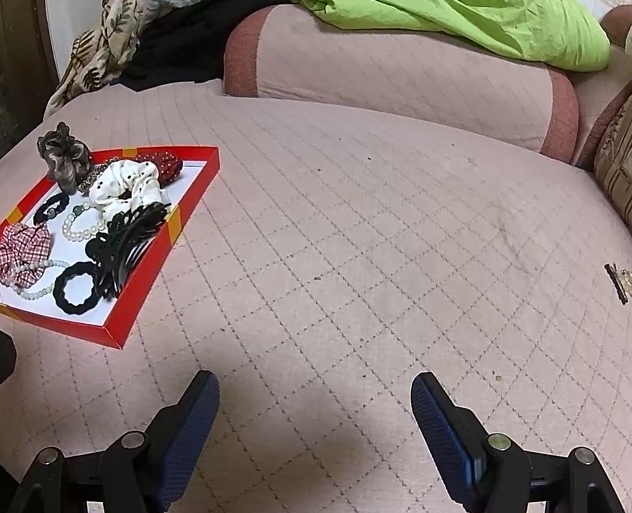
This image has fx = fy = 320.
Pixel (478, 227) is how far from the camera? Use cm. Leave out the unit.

33.3

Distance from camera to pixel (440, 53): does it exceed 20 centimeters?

Yes.

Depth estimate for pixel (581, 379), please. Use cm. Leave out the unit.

19.6

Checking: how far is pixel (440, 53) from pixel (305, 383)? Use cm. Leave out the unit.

63.5

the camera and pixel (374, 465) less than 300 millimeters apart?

Yes.

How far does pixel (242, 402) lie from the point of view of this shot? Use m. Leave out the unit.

0.187

